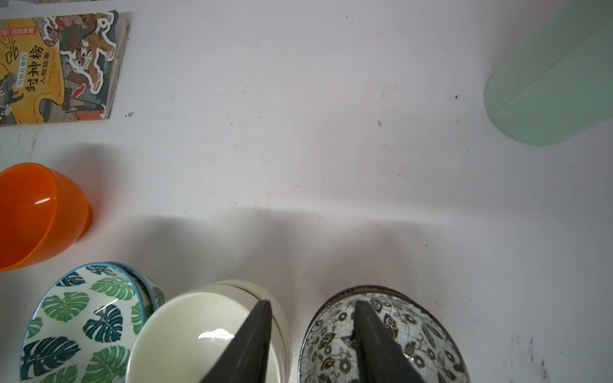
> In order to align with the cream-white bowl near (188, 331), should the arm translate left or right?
left
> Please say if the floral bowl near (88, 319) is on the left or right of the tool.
left
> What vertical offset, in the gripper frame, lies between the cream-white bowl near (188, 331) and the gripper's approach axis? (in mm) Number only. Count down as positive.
82
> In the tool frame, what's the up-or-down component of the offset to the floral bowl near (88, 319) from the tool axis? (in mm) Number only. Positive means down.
124
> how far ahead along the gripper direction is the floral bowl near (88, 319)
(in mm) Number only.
79
